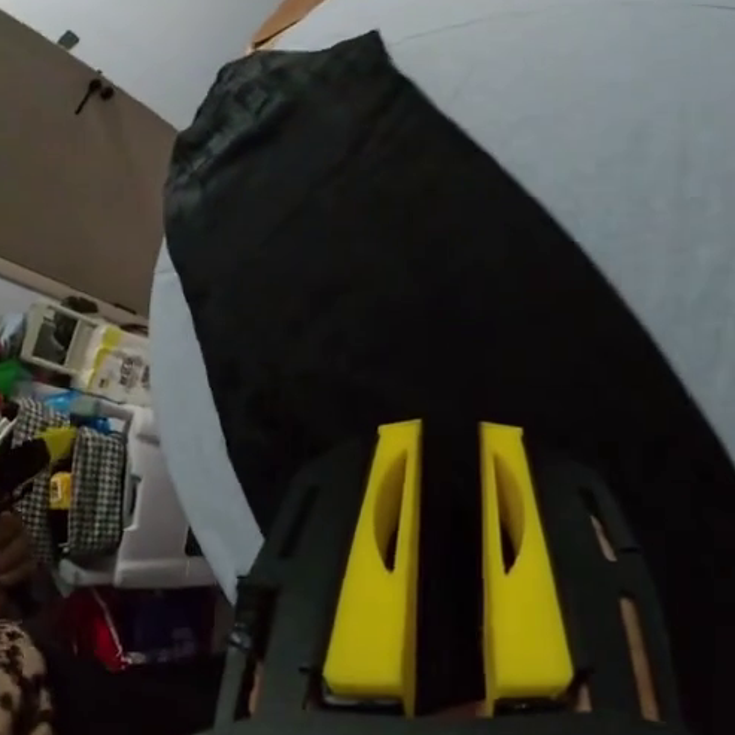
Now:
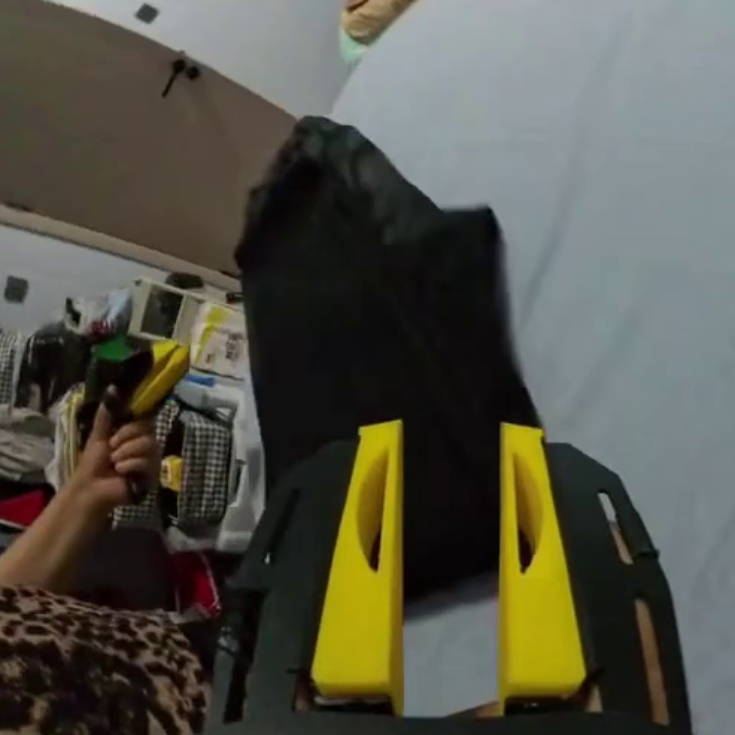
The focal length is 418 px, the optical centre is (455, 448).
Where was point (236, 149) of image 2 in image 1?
[140, 175]
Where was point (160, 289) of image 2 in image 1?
[55, 312]
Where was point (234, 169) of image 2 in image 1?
[136, 195]
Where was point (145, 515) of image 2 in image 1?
[34, 542]
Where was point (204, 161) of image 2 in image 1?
[108, 184]
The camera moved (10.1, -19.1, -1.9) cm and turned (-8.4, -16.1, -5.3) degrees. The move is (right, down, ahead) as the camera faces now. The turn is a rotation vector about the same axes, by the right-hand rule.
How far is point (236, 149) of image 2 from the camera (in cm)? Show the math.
Match in image 1: (140, 175)
Lens distortion: too large to triangulate
Depth: about 150.1 cm
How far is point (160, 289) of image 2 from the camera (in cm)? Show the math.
Match in image 1: (55, 312)
Lens distortion: too large to triangulate
Depth: about 148.5 cm
